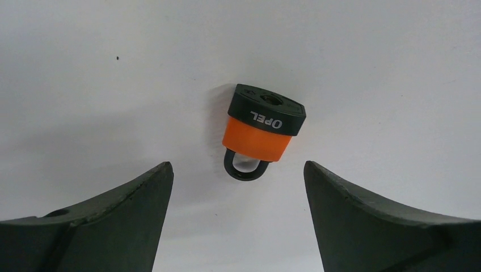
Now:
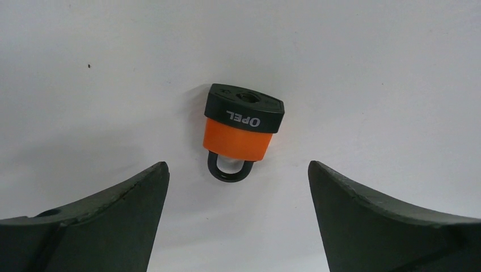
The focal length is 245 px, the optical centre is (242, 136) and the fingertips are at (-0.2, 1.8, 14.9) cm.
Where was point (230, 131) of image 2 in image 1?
[251, 131]
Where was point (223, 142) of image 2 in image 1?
[243, 141]
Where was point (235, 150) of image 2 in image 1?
[253, 150]
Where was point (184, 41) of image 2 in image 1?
[213, 40]
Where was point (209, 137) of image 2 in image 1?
[229, 136]
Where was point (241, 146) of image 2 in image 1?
[260, 146]
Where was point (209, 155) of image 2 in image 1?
[226, 153]
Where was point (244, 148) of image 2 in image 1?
[262, 149]
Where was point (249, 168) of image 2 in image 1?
[264, 168]
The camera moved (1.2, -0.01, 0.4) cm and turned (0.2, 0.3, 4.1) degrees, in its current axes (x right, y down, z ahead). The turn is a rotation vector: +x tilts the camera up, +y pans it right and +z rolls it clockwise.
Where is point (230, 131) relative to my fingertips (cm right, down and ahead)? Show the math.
Match in image 1: (251, 131)
Lens distortion: small
With the camera's turn undone = (251, 131) rotated by (-0.2, -0.3, -4.1) degrees = (249, 131)
Shift in x = 249 - 230 = 19 px
Pixels from centre = 249 - 242 = 7 px
Depth = (focal length · move right - pixels from centre · move ahead) / shift = (245 · 1.2 - 7 · 0.4) / 19 = (294 - 2.8) / 19 = 291.2 / 19 = 15.3 cm
Right of the camera = (x - centre x) · depth / focal length = (230 - 242) · 15.3 / 245 = -0.7 cm
Down from the camera = (y - centre y) · depth / focal length = (131 - 136) · 15.3 / 245 = -0.3 cm
Offset = (right, down, depth) - fingertips = (-0.7, -0.3, 15.3) - (-0.2, 1.8, 14.9) = (-0.5, -2.1, 0.4) cm
Between the fingers? no
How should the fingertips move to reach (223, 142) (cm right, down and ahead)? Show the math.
Match in image 1: (243, 141)
Lens distortion: small
With the camera's turn undone = (243, 141) rotated by (-0.2, -0.3, -4.1) degrees = (242, 142)
Shift in x = 242 - 223 = 19 px
Pixels from centre = 242 - 242 = 0 px
Depth = (focal length · move right - pixels from centre · move ahead) / shift = (245 · 1.2 - 0 · 0.4) / 19 = (294 - 0) / 19 = 294 / 19 = 15.5 cm
Right of the camera = (x - centre x) · depth / focal length = (223 - 242) · 15.5 / 245 = -1.2 cm
Down from the camera = (y - centre y) · depth / focal length = (142 - 136) · 15.5 / 245 = 0.4 cm
Offset = (right, down, depth) - fingertips = (-1.2, 0.4, 15.5) - (-0.2, 1.8, 14.9) = (-1.0, -1.4, 0.6) cm
Between the fingers? maybe
